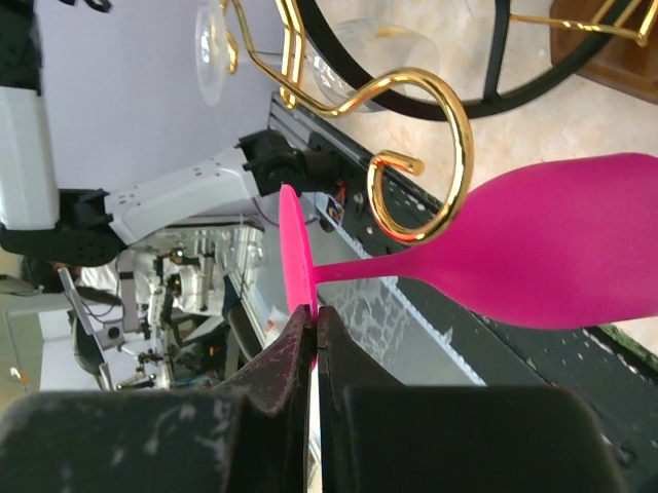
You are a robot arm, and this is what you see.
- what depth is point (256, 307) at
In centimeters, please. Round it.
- ~104 cm
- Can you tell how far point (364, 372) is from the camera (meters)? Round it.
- ~0.08 m
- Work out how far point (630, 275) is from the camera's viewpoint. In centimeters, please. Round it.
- ~15 cm
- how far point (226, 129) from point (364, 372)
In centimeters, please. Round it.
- ~84 cm
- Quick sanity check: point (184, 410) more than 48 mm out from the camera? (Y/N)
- N
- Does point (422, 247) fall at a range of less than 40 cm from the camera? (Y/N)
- Y
